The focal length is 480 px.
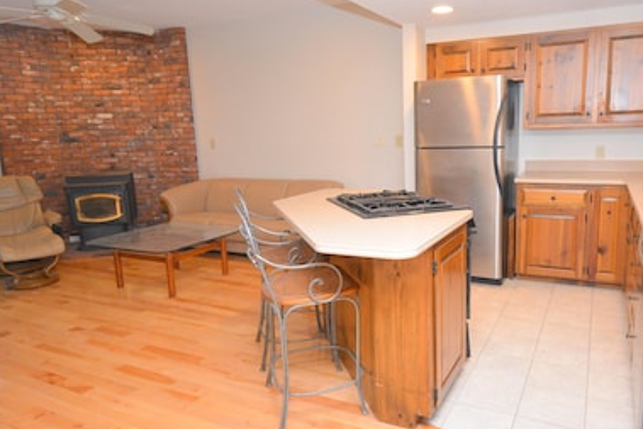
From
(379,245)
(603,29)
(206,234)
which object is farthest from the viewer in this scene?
(206,234)

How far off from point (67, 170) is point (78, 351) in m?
3.51

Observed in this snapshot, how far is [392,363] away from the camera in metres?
2.13

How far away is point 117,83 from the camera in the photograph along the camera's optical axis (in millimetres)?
6098

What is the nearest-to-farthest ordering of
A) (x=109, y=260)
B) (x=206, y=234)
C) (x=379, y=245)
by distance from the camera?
(x=379, y=245), (x=206, y=234), (x=109, y=260)

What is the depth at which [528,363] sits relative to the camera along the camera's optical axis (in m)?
2.61

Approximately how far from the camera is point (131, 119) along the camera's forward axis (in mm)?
6203

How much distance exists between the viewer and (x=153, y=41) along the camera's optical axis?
607cm

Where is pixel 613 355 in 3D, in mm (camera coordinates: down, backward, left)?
(813, -2620, -1690)

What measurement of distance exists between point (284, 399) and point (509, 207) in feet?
8.29

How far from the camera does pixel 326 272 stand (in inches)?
93.8

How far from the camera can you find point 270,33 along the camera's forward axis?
538cm

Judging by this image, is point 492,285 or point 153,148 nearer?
point 492,285

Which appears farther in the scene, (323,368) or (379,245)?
(323,368)

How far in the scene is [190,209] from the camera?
18.4ft

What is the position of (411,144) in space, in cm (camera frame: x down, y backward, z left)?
(-64, -429, -83)

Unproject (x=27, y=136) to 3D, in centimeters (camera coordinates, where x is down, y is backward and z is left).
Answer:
(-90, -585, 331)

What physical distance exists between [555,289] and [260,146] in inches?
140

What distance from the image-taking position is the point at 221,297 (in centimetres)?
408

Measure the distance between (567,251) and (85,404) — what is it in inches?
134

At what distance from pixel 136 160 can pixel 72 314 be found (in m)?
2.80

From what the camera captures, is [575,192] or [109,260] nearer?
[575,192]

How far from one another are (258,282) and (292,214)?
6.32 feet
